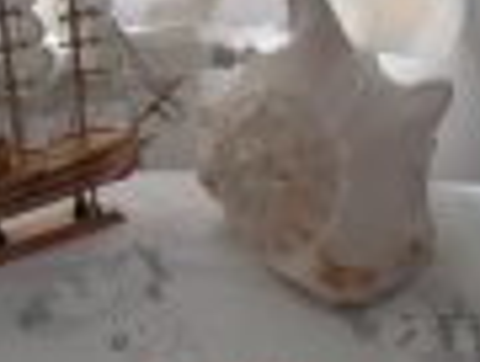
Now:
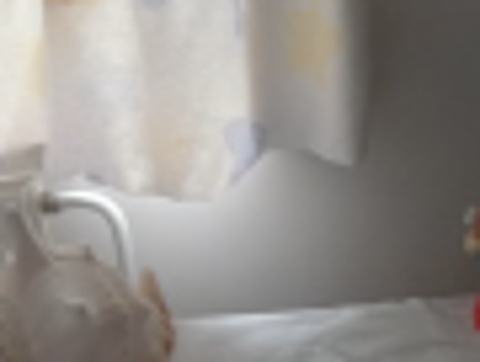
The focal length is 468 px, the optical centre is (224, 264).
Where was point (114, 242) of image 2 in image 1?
hidden
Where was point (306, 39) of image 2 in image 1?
out of view
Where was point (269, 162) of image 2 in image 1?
[464, 45]
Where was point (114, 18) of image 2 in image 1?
out of view
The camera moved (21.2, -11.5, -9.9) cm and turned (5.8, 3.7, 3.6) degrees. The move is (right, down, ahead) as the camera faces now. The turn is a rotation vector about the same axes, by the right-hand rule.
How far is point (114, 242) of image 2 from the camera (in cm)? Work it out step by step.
Match in image 1: hidden, so can't triangulate
Estimated depth: about 71.2 cm
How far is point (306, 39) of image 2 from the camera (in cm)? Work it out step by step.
Match in image 1: out of view, so can't triangulate
Estimated depth: about 56.3 cm
